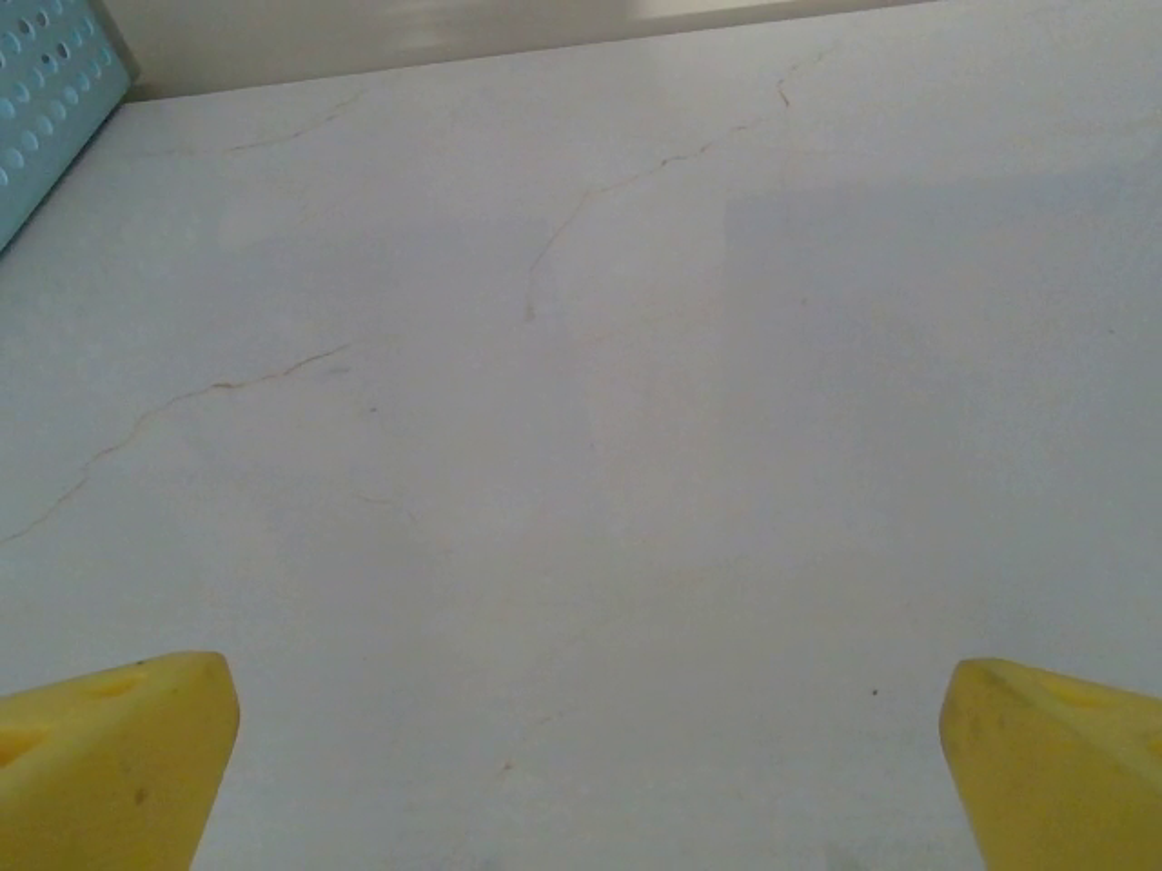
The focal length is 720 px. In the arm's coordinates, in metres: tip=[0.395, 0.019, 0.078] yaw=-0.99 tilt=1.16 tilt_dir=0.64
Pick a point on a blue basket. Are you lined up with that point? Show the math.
Blue basket: pixel (62, 71)
Where the gripper would land if lowered straight down: (627, 805)
Gap right in the picture ≈ -0.264 m
Gap up in the picture ≈ 0.324 m
Picture right, in the arm's axes = (cos(yaw), sin(yaw)) = (cos(-0.99), sin(-0.99)) = (0.549, -0.836)
Picture up, in the arm's axes = (-sin(yaw), cos(yaw)) = (0.836, 0.549)
Move = gap right × picture right + gap up × picture up = -0.264 × (0.549, -0.836) + 0.324 × (0.836, 0.549) = (0.126, 0.399) m
Target = tip + move = (0.395, 0.019) + (0.126, 0.399) = (0.521, 0.418) m
Distance to move = √(0.126² + 0.399²) = 0.418 m
Lined up (within 0.02 m)? 0.418 ≥ 0.02, so no
